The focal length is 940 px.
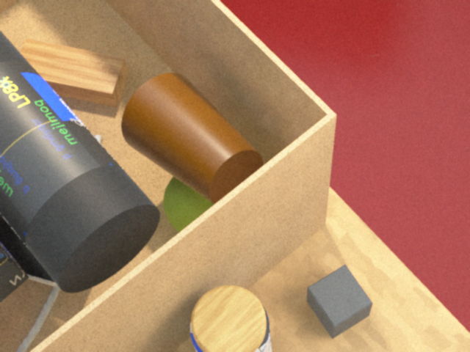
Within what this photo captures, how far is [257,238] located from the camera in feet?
2.47

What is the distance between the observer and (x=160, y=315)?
0.73m

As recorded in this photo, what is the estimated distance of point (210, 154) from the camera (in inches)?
29.31

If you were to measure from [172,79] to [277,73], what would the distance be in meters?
0.14

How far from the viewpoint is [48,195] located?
0.63 metres

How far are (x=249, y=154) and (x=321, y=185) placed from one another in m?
0.07

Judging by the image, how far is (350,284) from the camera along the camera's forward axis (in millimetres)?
798

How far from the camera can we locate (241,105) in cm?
82.3

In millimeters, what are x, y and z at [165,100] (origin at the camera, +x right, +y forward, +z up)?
(-58, 782, 63)

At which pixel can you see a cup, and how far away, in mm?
[188, 136], 759 mm

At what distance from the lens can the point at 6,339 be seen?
83.6cm

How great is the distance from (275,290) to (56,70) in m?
0.30

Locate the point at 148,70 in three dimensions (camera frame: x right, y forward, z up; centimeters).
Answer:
(-8.7, 94.0, 10.6)

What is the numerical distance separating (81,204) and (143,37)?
35.7 cm

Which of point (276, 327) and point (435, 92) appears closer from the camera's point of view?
point (276, 327)

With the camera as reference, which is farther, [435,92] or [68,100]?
[435,92]

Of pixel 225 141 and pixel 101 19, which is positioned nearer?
pixel 225 141

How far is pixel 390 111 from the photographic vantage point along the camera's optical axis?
5.712 feet

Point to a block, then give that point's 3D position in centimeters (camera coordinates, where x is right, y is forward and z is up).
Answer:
(338,301), at (8.8, 79.3, -10.7)
